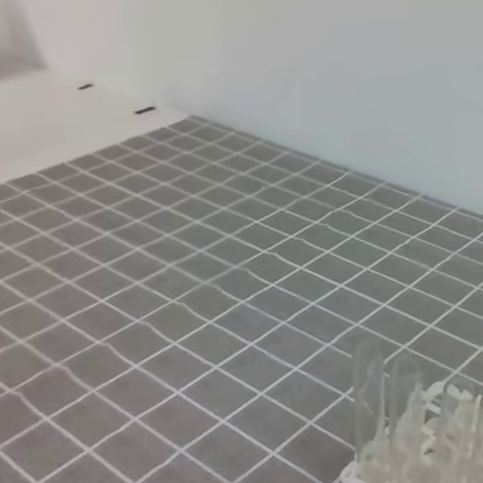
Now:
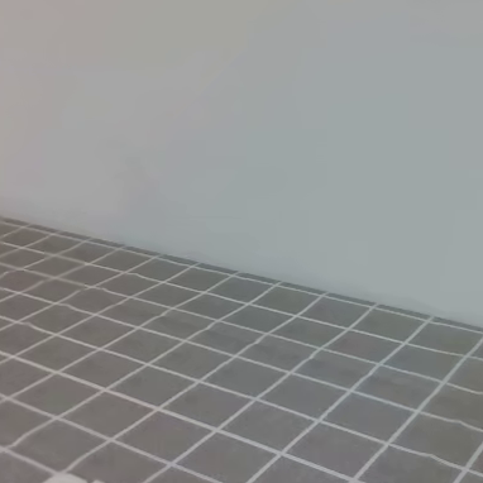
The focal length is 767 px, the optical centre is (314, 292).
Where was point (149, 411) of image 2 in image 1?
[424, 326]
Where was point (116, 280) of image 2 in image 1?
[356, 204]
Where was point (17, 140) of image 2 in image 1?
[262, 67]
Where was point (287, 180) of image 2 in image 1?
out of view
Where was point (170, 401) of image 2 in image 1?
[437, 319]
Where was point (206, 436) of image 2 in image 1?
[475, 352]
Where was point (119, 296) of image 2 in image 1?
[364, 220]
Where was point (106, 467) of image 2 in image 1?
[408, 367]
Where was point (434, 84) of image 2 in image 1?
out of view
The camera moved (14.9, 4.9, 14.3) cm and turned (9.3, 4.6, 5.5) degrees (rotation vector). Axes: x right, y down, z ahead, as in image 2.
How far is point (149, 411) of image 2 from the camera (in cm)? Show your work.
In image 1: (424, 326)
Lens distortion: small
Corrected for the turn = (424, 326) rotated by (-9.3, -4.6, -5.5) degrees = (372, 444)
Disparity in x = 372 - 149 = 223 px
Pixels from centre = 372 - 314 = 58 px
Depth = (focal length * move right - pixels from centre * move ahead) / disparity = (767 * 14.9 - 58 * 14.3) / 223 = (11428.3 - 829.4) / 223 = 10598.9 / 223 = 47.5 cm
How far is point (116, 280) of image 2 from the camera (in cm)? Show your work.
In image 1: (356, 204)
Lens distortion: small
Corrected for the turn = (356, 204) rotated by (-9.3, -4.6, -5.5) degrees = (292, 328)
Disparity in x = 292 - 116 = 176 px
Pixels from centre = 292 - 314 = -22 px
Depth = (focal length * move right - pixels from centre * move ahead) / disparity = (767 * 14.9 - (-22) * 14.3) / 176 = (11428.3 - (-314.6)) / 176 = 11742.9 / 176 = 66.7 cm
